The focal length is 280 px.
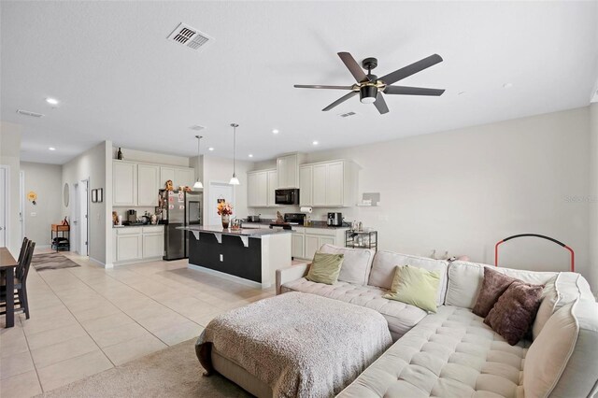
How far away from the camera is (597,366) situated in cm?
116

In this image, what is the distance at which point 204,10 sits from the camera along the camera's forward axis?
2049 millimetres

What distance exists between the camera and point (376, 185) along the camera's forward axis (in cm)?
632

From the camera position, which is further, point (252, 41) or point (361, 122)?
point (361, 122)

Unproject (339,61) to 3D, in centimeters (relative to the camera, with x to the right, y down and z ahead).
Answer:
(39, -132, 273)

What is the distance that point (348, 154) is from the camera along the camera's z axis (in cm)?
680

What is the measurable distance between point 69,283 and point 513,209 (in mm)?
7616

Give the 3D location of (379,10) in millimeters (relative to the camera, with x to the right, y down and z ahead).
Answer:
(587, -1367, 2059)

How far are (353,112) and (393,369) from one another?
3.51 m

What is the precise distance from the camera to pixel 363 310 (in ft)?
7.78

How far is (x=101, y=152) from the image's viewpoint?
629 cm

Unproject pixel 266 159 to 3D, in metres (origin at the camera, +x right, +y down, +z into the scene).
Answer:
(-0.96, -1.18, 8.42)

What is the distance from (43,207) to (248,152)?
7.16m

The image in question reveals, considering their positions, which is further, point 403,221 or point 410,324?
point 403,221

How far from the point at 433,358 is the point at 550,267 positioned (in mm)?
3899

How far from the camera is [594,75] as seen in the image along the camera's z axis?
3.06m

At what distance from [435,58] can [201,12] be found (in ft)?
5.79

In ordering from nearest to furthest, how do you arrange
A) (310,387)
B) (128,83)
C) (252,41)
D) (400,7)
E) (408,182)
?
(310,387)
(400,7)
(252,41)
(128,83)
(408,182)

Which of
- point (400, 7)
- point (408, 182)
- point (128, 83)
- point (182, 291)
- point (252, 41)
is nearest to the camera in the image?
point (400, 7)

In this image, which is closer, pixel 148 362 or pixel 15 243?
pixel 148 362

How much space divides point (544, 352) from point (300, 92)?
125 inches

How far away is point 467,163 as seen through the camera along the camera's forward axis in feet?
16.6

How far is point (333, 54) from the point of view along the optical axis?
2625mm
